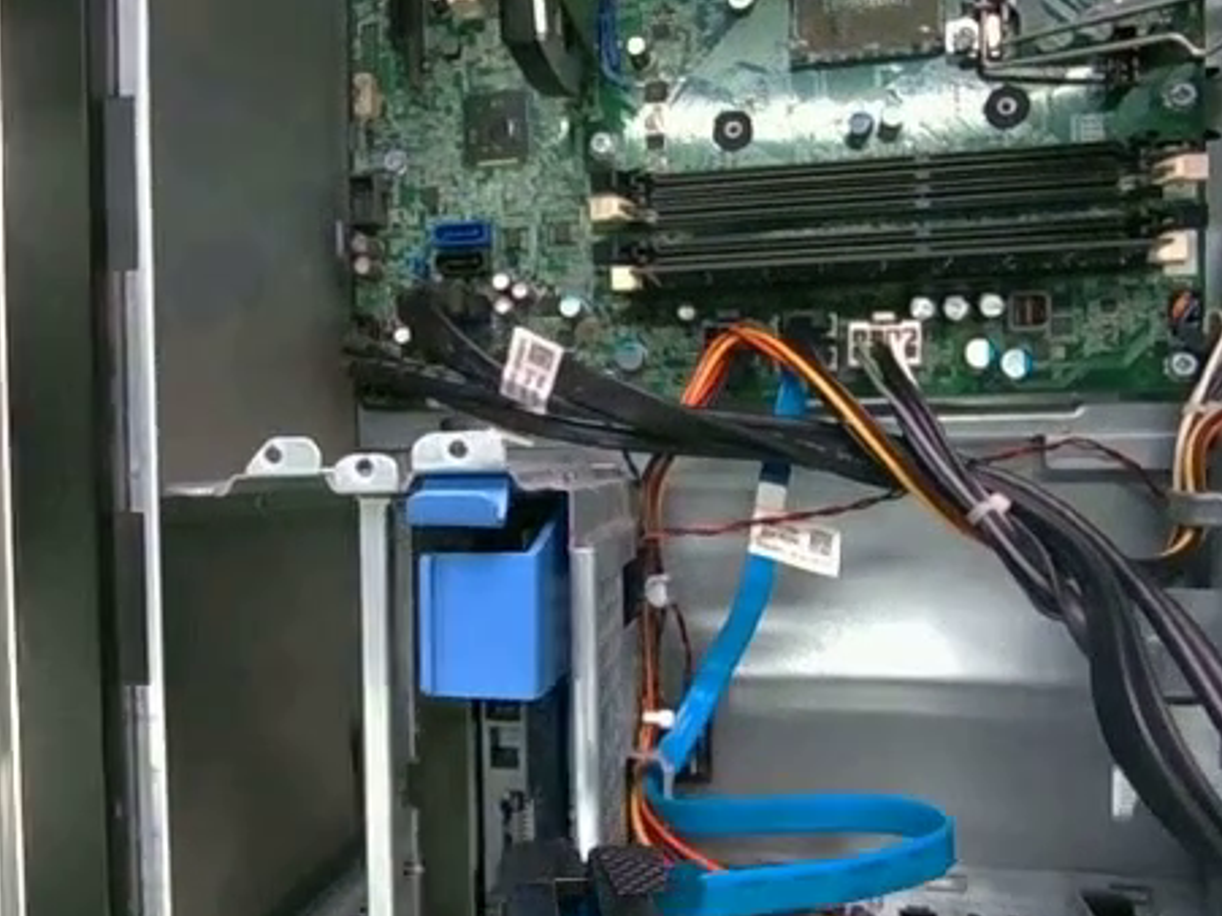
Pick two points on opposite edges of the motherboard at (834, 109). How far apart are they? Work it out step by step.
Physical size ≈ 24.5 cm
Edge pixels: (353, 109), (1212, 109)
Size in pixels = 1212 - 353 = 859 px
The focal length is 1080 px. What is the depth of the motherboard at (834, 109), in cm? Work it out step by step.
Depth = focal length × physical size / size in pixels = 1080 × 24.5 / 859 = 30.8 cm
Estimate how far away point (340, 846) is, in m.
0.33
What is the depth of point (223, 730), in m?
0.26
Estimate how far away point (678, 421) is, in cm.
25.7
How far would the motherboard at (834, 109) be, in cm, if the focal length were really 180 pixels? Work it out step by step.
Depth = focal length × physical size / size in pixels = 180 × 24.5 / 859 = 5.1 cm
